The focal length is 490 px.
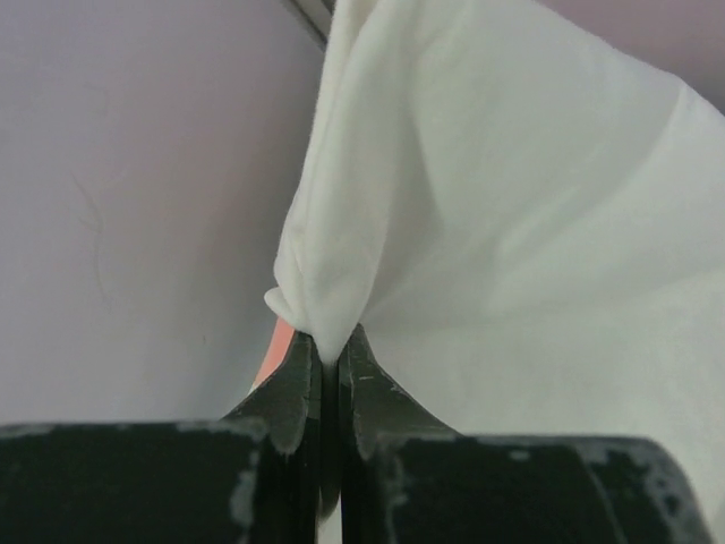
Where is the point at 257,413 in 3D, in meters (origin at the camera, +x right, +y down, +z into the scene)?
(-0.018, 0.023, 0.081)

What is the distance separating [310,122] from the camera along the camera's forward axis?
1.472 ft

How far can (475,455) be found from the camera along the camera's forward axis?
0.033 m

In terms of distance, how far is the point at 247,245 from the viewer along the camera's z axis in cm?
44.3

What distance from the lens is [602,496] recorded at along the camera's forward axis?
3.1cm

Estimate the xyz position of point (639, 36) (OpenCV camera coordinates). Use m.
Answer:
(0.150, -0.128, 0.272)

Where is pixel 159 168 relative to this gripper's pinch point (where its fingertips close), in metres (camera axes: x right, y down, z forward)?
(-0.137, -0.093, 0.195)

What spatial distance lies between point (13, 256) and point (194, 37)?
0.185m

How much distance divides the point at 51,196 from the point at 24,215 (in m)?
0.019

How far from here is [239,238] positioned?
1.415 feet

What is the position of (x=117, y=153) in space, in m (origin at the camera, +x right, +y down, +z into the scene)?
(-0.162, -0.078, 0.316)

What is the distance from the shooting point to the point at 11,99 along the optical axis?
257 millimetres

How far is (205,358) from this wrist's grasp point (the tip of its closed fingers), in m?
0.337

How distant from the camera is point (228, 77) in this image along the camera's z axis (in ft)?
1.193

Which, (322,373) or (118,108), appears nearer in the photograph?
(322,373)

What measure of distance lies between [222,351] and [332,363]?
384mm

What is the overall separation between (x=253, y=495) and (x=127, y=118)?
1.108 feet

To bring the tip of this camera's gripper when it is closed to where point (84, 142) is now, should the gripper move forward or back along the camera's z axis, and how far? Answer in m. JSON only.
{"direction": "forward", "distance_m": 0.148}

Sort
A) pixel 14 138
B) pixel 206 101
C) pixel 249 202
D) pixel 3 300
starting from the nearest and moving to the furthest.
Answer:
pixel 14 138 < pixel 3 300 < pixel 206 101 < pixel 249 202

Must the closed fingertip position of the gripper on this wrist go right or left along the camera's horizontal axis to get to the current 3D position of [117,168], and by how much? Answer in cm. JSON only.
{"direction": "left", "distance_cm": 15.5}

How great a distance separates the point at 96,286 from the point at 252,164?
15.7 cm

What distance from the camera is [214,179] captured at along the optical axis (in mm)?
388

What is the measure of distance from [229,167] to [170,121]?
0.065 metres

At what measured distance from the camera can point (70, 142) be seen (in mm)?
290

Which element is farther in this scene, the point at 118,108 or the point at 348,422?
the point at 118,108

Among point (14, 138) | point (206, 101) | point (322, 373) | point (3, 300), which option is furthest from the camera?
point (206, 101)

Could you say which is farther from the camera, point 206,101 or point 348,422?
point 206,101
